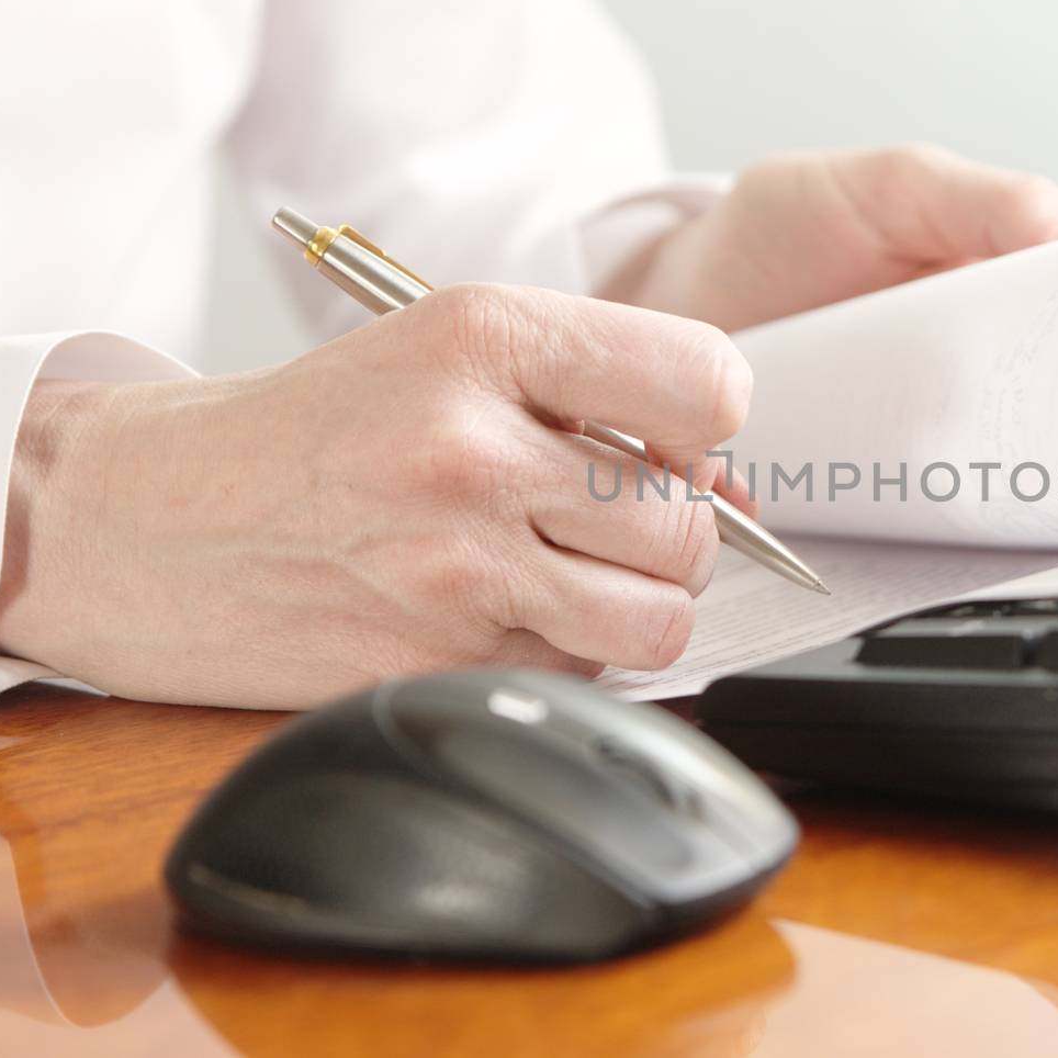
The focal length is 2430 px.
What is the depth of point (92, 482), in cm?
51.4
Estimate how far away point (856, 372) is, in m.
0.582
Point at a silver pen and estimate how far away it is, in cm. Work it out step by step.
Location: (406, 289)
Edge pixels: (280, 210), (828, 589)
Size in pixels = sqrt((828 - 280)^2 + (589 - 210)^2) = 666 px
Actual size ≈ 15.4 cm
Distance = focal length * actual size / size in pixels = 2430 * 15.4 / 666 = 56.2 cm
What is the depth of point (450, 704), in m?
0.359
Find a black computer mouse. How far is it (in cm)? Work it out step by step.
Location: (476, 824)
Edge pixels: (171, 851), (788, 814)
Size in pixels = sqrt((788 - 171)^2 + (851 - 814)^2) = 618 px
Actual size ≈ 9.0 cm
Distance = focal length * actual size / size in pixels = 2430 * 9.0 / 618 = 35.4 cm
